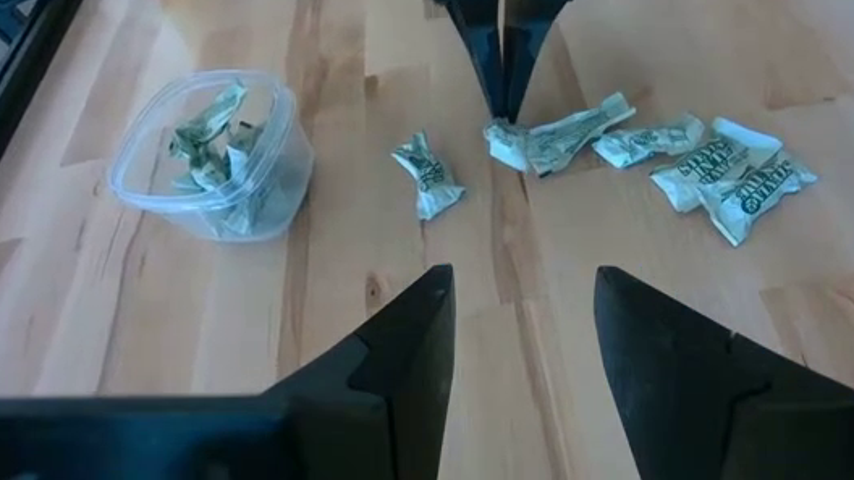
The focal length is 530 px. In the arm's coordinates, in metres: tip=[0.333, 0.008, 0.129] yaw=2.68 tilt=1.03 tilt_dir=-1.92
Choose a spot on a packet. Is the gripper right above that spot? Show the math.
Packet: pixel (738, 151)
Spot straight below the gripper: (567, 439)
Offset right in the picture: about 0.097 m
Offset up in the picture: about 0.121 m
Picture right, in the arm's axes = (cos(yaw), sin(yaw)) = (cos(2.68), sin(2.68)) = (-0.895, 0.445)
Picture up, in the arm's axes = (-sin(yaw), cos(yaw)) = (-0.445, -0.895)
Move = offset right * picture right + offset up * picture up = 0.097 * (-0.895, 0.445) + 0.121 * (-0.445, -0.895) = (-0.141, -0.065) m
Goal = tip + move = (0.333, 0.008) + (-0.141, -0.065) = (0.192, -0.057) m
Length of the move = sqrt((-0.141)^2 + (-0.065)^2) = 0.155 m
Lined up (within 0.02 m)? 0.155 >= 0.02, so no
